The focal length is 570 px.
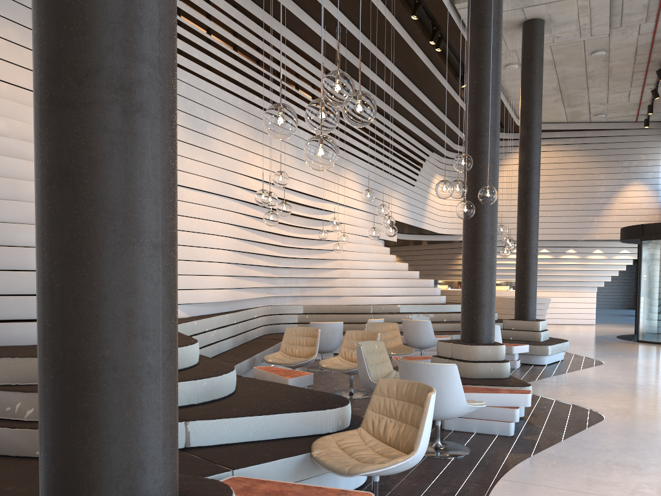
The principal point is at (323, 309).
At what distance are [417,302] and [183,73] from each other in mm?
6955

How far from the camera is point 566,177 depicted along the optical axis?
683 inches

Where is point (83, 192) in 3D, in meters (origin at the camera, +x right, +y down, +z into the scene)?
(-0.60, -0.29, 1.43)

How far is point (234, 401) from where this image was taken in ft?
12.8

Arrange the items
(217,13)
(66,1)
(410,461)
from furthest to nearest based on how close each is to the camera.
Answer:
1. (217,13)
2. (410,461)
3. (66,1)

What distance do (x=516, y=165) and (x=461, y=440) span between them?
1466 centimetres

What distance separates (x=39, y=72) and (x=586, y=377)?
8447 mm

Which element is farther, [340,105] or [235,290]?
[235,290]

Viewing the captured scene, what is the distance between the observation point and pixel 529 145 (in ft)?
33.1

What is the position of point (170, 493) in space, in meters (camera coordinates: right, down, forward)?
(-0.43, 0.52, 1.61)

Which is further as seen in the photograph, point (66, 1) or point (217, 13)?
point (217, 13)

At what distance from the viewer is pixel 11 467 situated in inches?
119

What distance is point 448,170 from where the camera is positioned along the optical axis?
58.4 feet

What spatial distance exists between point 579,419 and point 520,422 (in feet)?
2.21

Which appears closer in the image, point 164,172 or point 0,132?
point 164,172

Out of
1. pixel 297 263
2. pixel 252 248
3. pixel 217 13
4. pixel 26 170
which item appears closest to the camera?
pixel 26 170

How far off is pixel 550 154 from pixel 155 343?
1815 centimetres

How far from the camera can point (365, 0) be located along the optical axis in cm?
890

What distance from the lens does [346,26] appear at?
9.48m

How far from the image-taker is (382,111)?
1290 centimetres

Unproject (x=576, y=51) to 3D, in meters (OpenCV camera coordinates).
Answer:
(5.22, -5.31, 11.74)

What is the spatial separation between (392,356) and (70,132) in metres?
7.02

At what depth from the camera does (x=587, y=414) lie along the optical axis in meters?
6.05
